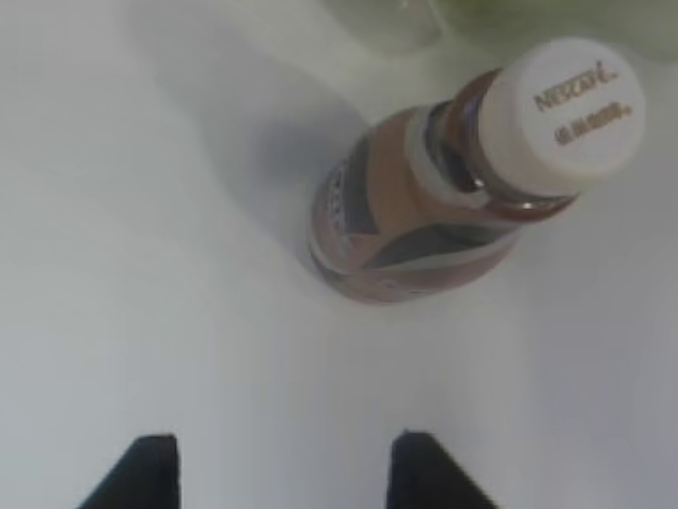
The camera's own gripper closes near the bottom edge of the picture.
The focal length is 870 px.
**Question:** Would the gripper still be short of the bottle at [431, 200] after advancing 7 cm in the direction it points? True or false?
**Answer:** true

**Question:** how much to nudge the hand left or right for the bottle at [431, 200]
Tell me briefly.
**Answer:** Approximately 4.0 cm to the right.

